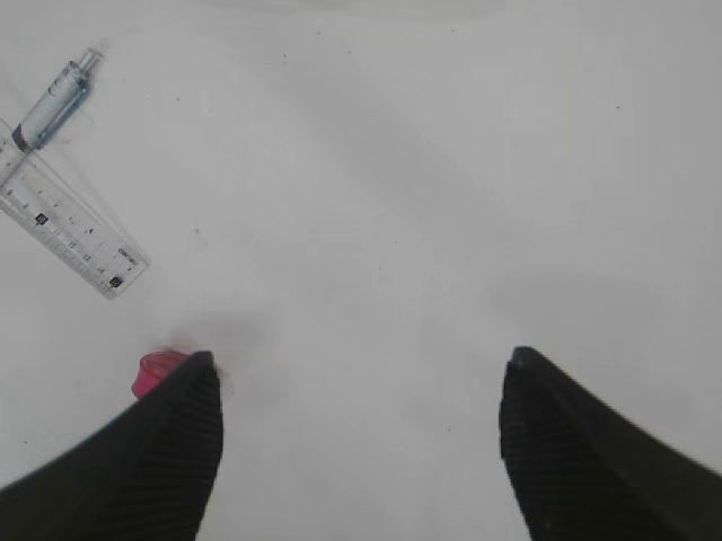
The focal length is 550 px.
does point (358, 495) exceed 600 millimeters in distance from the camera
no

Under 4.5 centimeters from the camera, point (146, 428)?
no

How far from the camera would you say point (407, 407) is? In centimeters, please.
about 33.0 centimeters

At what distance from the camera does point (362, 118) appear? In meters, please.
about 0.302 meters

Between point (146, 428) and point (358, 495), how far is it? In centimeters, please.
about 28.1 centimeters

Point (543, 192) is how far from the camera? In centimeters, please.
about 31.0 centimeters

